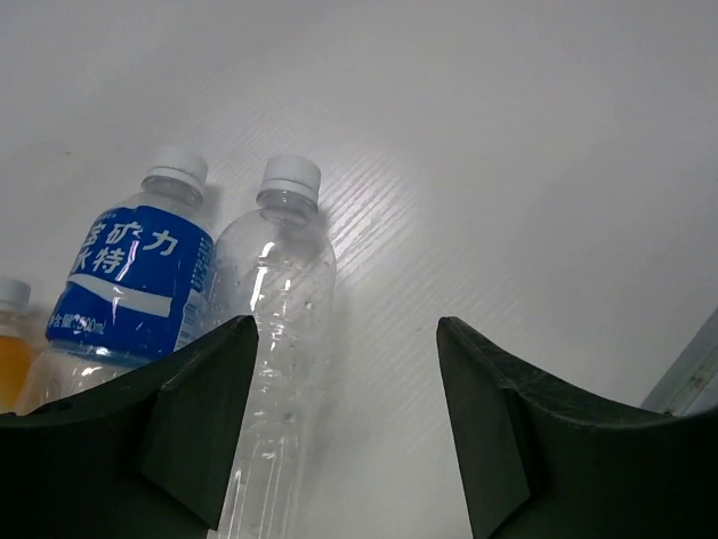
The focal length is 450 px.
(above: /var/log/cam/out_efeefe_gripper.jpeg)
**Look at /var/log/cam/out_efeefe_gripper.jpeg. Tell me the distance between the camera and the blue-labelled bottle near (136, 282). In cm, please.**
19.8 cm

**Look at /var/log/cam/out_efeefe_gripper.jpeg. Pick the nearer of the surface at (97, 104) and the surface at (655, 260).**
the surface at (655, 260)

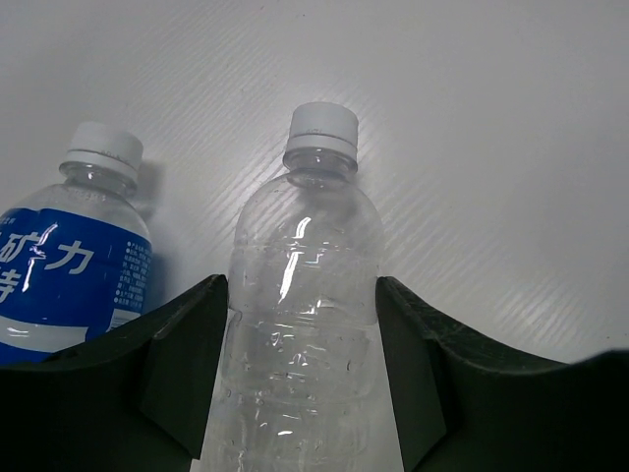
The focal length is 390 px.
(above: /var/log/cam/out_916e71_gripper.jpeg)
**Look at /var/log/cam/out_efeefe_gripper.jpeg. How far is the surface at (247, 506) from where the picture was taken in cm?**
22.4 cm

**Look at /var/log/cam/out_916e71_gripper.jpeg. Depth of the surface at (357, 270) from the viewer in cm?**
17.9 cm

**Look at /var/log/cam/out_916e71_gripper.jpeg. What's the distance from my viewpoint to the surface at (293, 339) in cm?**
16.8 cm

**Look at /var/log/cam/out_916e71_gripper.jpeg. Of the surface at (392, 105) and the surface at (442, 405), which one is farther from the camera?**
the surface at (392, 105)

